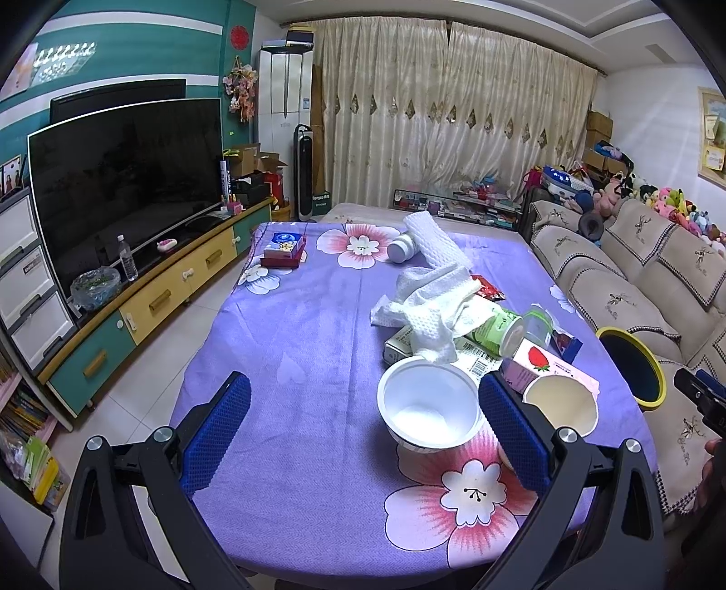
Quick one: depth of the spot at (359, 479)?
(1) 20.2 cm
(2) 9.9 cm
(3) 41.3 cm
1
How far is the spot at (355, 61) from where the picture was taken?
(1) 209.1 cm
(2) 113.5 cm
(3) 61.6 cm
1
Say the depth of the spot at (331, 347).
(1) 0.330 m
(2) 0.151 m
1
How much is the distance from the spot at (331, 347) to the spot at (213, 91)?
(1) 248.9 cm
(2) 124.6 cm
1
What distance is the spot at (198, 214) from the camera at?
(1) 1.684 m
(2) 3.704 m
1
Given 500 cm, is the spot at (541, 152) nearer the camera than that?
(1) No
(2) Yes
2
